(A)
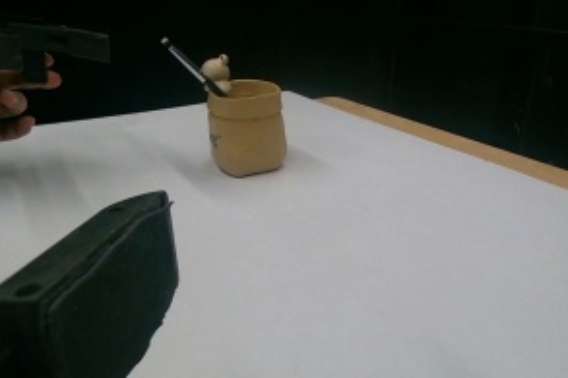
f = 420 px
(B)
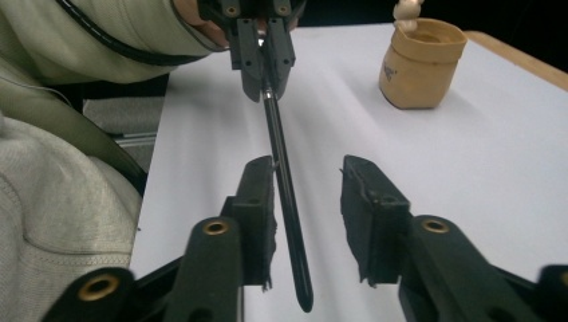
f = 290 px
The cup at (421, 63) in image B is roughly 7.4 centimeters across.
